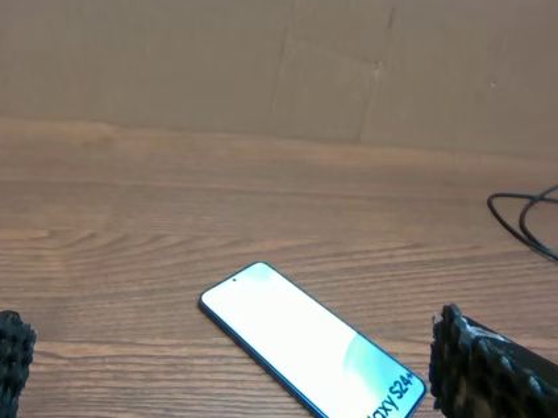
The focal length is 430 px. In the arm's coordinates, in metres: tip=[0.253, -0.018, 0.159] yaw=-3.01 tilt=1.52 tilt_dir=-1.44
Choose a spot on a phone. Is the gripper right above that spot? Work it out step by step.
Phone: pixel (337, 372)
Spot straight below the gripper: below the image
Gap right in the image ≈ 0.096 m
Gap up in the image ≈ 0.121 m
Image right, in the arm's axes = (cos(yaw), sin(yaw)) = (cos(-3.01), sin(-3.01)) = (-0.991, -0.131)
Image up, in the arm's axes = (-sin(yaw), cos(yaw)) = (0.131, -0.991)
Move = gap right × image right + gap up × image up = 0.096 × (-0.991, -0.131) + 0.121 × (0.131, -0.991) = (-0.079, -0.132) m
Target = tip + move = (0.253, -0.018) + (-0.079, -0.132) = (0.174, -0.150) m
Distance to move = √((-0.079)² + (-0.132)²) = 0.154 m
Lined up (within 0.02 m)? 0.154 ≥ 0.02, so no
